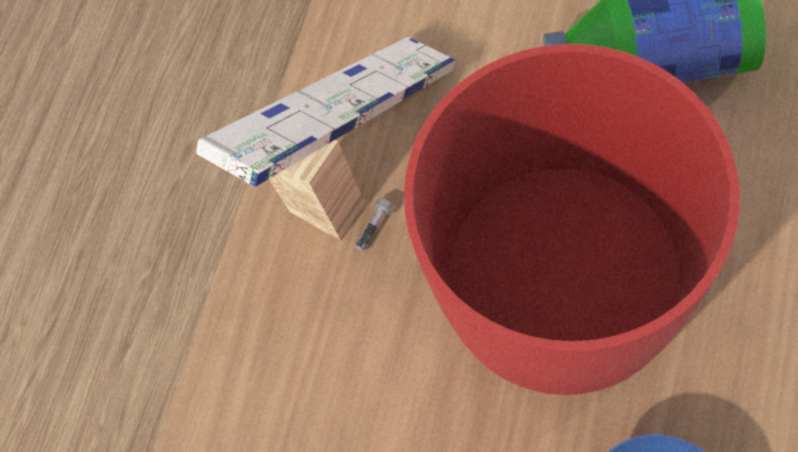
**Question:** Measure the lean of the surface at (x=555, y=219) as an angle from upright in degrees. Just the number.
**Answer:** 90

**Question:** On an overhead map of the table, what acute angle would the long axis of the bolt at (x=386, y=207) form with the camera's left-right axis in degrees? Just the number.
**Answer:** 60

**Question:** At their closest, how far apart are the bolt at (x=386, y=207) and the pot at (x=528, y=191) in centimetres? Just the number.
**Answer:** 4.2

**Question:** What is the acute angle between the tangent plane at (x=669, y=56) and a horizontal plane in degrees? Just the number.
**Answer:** 54

